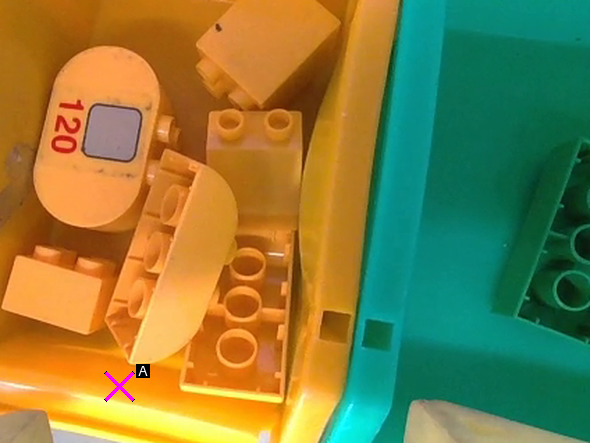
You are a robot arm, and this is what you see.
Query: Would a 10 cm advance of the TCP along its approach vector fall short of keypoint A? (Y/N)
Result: N.
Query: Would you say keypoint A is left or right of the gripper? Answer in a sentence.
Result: Relative to the end effector, keypoint A falls on the left.
